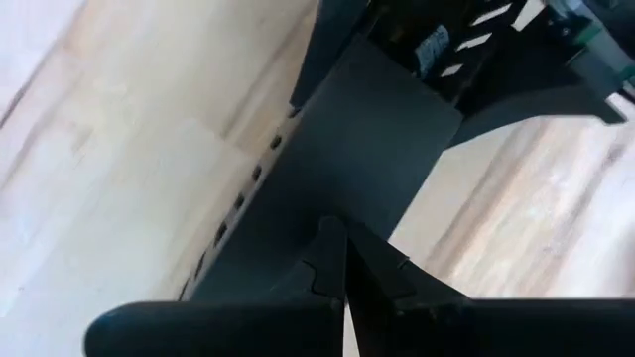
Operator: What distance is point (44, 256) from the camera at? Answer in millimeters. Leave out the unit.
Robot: 136
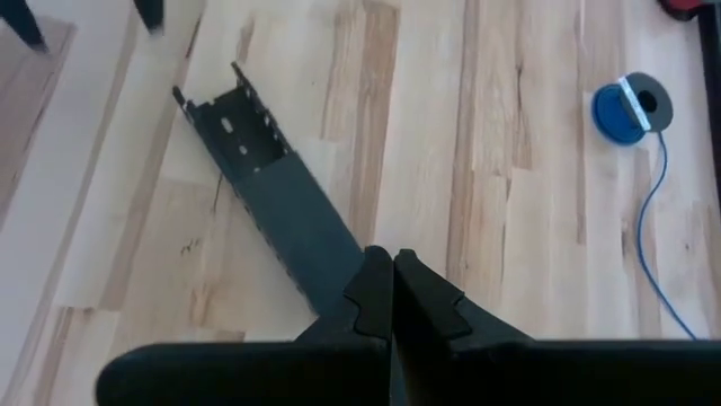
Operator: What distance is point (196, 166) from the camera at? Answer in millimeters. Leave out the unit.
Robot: 289
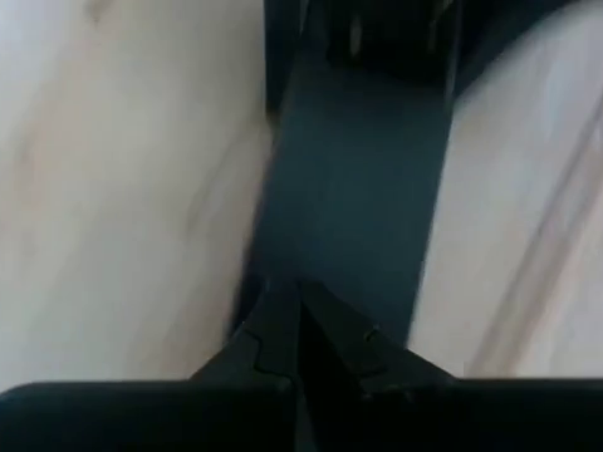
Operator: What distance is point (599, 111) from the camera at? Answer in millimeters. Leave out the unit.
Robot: 202
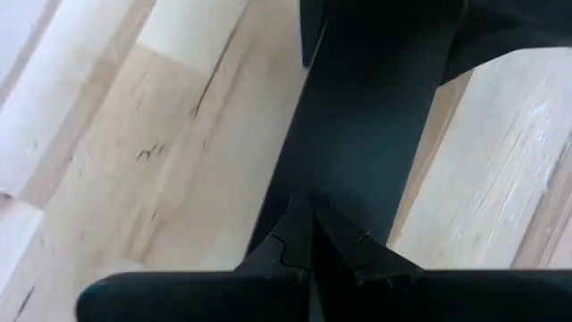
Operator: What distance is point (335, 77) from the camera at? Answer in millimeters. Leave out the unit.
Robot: 113
